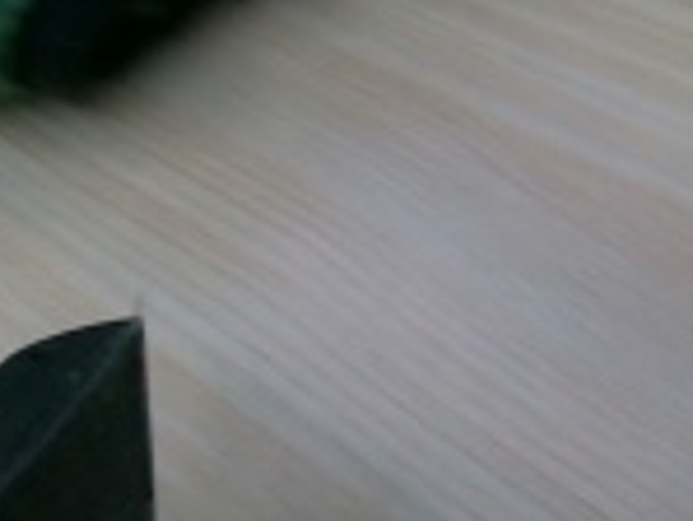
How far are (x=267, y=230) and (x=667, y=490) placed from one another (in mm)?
62

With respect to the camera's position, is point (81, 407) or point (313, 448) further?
point (313, 448)

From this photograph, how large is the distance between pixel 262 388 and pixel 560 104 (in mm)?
59

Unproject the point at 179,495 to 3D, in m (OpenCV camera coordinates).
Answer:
(-0.019, 0.028, 0.120)

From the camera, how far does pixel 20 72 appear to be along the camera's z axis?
0.14 meters

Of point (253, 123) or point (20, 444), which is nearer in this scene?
point (20, 444)

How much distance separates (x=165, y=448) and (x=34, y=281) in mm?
32

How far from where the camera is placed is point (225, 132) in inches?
5.84

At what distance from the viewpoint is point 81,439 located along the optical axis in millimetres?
77

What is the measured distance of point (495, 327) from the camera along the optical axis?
0.13m

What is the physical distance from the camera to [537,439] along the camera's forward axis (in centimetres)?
11.8

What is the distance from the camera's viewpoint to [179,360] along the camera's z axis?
0.425ft

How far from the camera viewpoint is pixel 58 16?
13.9 cm

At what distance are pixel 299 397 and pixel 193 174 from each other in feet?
0.13

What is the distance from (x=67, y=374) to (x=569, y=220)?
0.08 metres

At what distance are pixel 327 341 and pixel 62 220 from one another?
1.67 inches

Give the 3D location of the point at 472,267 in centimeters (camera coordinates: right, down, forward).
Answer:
(1.7, 0.1, 13.2)

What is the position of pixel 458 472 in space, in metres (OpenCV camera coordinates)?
(0.013, 0.025, 0.117)

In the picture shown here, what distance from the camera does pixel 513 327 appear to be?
12.6 centimetres

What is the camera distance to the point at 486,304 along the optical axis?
129 millimetres

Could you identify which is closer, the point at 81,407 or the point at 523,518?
the point at 81,407

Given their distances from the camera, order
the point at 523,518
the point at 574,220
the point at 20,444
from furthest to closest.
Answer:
the point at 574,220, the point at 523,518, the point at 20,444

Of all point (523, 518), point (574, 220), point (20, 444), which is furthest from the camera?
point (574, 220)
